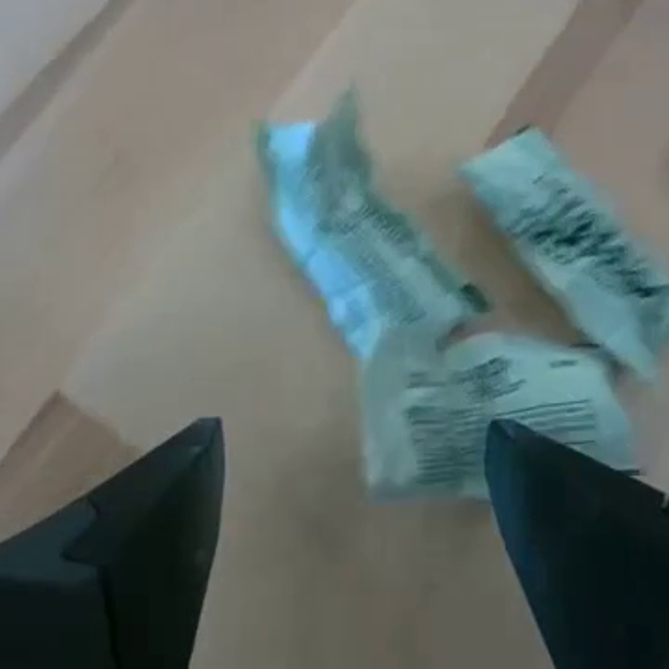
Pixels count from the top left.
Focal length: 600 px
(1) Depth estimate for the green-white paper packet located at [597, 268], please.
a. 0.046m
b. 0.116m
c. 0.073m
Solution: b.
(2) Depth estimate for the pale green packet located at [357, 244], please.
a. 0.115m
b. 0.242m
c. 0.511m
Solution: a.
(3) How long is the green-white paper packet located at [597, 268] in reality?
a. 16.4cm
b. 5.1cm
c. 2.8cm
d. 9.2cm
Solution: b.
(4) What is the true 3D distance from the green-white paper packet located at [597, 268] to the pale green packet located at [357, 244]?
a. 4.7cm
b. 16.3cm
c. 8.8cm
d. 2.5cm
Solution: a.
